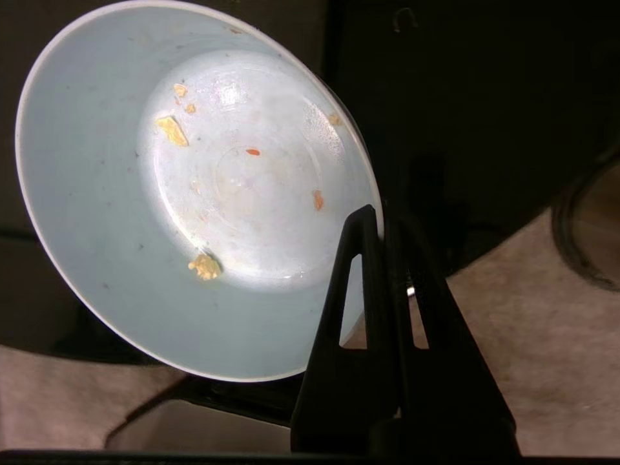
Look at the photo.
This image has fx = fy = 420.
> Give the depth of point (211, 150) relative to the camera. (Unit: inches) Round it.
Approximately 7 inches.
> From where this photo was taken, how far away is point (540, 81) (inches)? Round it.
9 inches.
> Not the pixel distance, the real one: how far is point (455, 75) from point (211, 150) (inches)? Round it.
The distance is about 6 inches.
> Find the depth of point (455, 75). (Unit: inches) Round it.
Around 9 inches.
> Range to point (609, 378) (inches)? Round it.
It's roughly 25 inches from the lens.
